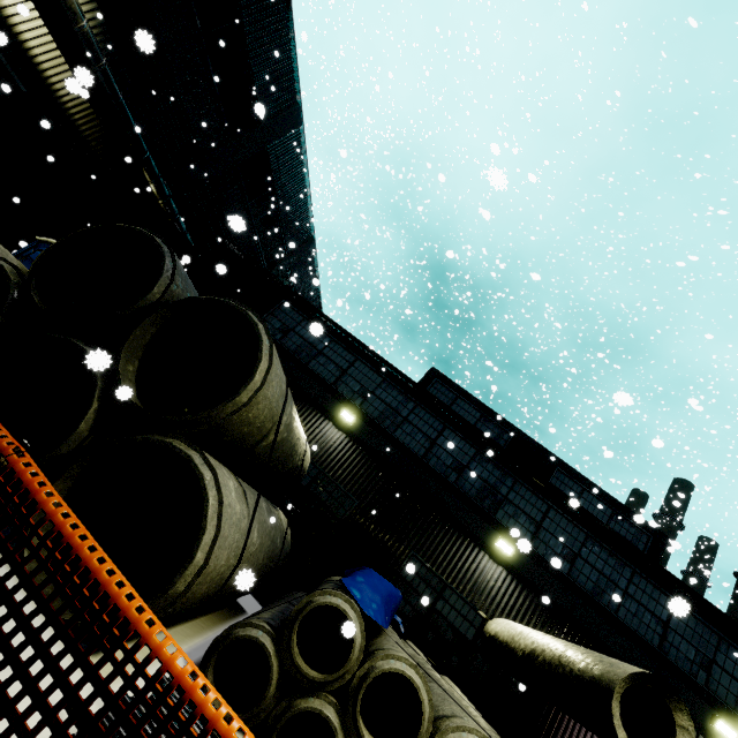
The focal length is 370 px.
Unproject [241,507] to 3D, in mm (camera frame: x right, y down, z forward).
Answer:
(-1665, 1815, 4820)

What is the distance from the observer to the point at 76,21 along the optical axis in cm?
920

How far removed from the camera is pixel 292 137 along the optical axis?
60.5ft

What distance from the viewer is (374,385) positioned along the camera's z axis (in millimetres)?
12867

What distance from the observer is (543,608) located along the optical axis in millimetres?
9930

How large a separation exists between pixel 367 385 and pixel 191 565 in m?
9.39

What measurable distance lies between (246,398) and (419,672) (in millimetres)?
4095

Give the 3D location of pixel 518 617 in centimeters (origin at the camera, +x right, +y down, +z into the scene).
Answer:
(397, 660, 980)

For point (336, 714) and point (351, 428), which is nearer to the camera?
point (336, 714)

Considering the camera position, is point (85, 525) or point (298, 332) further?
point (298, 332)

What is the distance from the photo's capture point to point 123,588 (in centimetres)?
219

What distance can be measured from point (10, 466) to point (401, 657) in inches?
186

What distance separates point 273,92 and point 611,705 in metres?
21.4

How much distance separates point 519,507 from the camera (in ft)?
36.9

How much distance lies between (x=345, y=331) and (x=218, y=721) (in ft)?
39.3

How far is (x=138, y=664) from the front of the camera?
2.01m

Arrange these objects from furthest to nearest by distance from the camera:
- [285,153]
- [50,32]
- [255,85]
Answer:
[285,153] → [255,85] → [50,32]

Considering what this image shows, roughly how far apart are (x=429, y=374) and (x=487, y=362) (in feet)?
25.9

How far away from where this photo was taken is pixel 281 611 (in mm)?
6113

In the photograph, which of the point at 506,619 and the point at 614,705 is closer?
the point at 614,705

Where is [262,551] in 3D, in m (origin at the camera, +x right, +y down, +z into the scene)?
(-1.76, 3.01, 6.08)

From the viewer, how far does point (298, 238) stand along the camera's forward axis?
2359 cm

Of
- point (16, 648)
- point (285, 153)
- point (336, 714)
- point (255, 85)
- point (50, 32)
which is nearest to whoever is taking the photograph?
point (16, 648)
